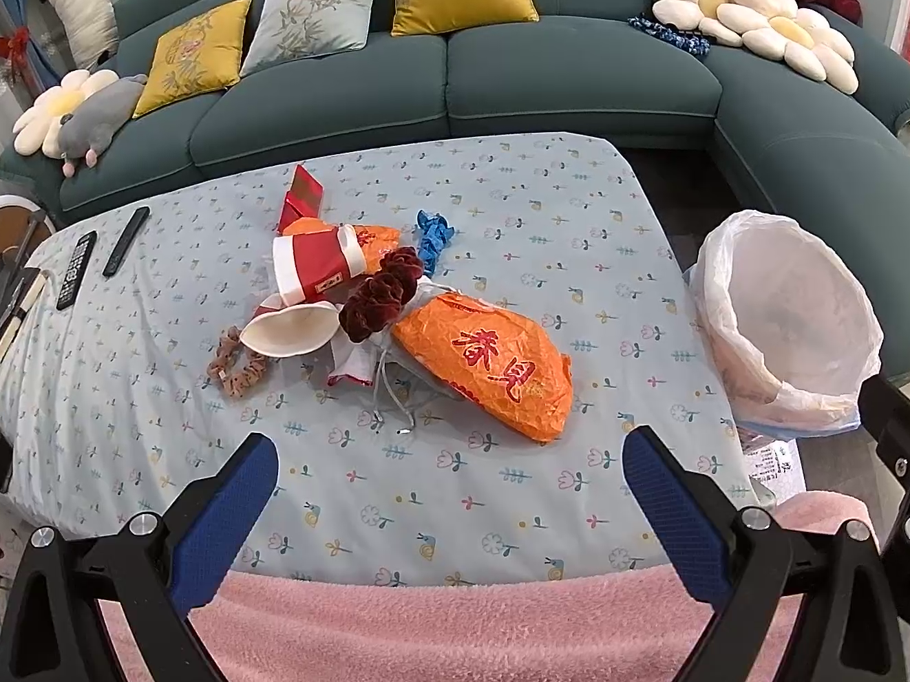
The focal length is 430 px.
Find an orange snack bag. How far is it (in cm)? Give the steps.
Location: (485, 349)
Endpoints: (422, 306), (570, 408)
Size in the image = sqrt((570 - 422)^2 + (408 - 306)^2) = 180 px
True size: about 14.4 cm
Depth = focal length * true size / size in the image = 430 * 14.4 / 180 = 34.4 cm
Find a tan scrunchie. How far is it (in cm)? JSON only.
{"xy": [237, 384], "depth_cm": 37.4}
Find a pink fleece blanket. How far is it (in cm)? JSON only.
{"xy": [535, 667], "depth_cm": 18.3}
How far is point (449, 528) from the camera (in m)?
0.292
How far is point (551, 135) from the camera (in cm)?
58.2
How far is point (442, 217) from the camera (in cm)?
47.4
